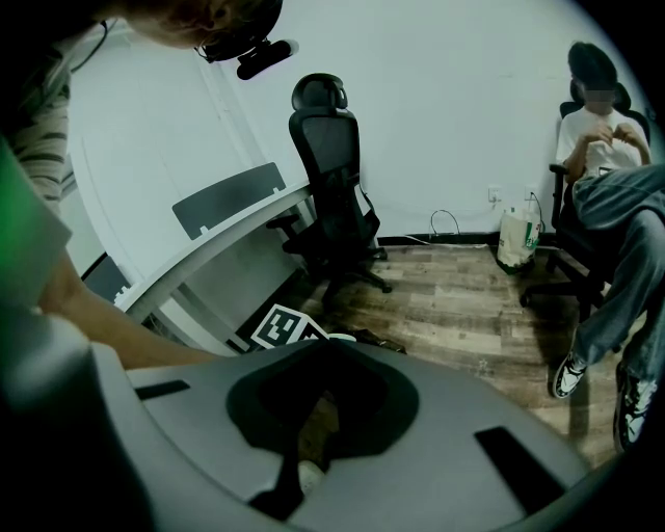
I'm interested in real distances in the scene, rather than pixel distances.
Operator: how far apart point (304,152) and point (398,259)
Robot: 98.2cm
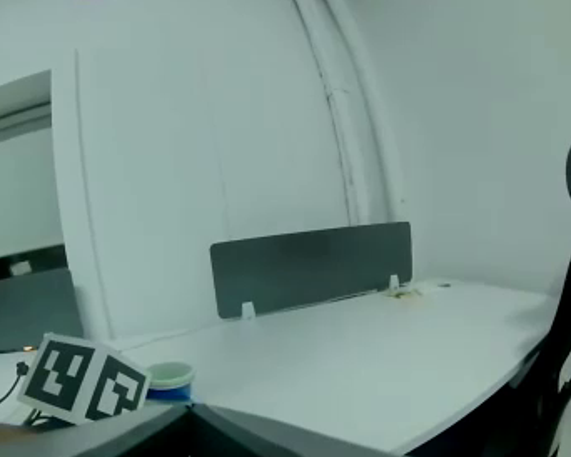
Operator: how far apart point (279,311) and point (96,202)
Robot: 71.7cm
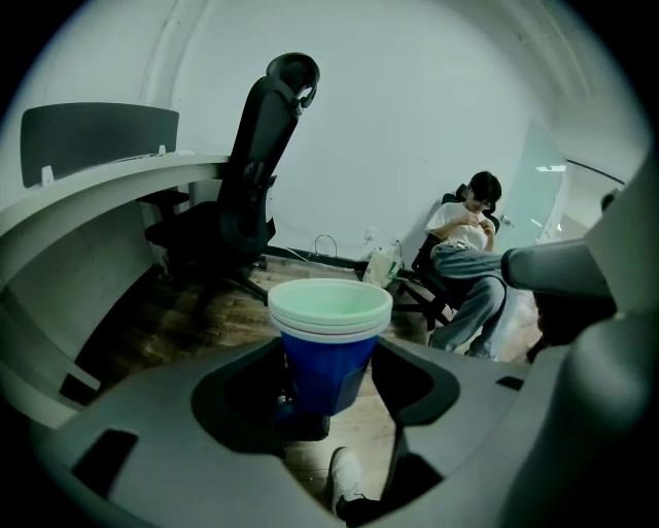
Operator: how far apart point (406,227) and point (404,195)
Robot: 28.4cm
